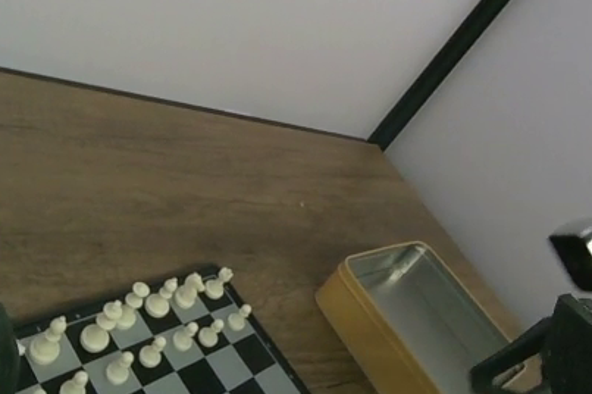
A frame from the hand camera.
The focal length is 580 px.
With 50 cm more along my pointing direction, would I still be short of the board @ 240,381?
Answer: No.
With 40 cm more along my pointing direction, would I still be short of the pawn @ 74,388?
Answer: No.
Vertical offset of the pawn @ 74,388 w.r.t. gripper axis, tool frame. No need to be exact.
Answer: Down 23 cm.
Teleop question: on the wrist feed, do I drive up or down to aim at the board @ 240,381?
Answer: Down.
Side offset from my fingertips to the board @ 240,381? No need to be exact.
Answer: Left 3 cm.
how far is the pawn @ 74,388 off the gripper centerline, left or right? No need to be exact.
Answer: Left 13 cm.
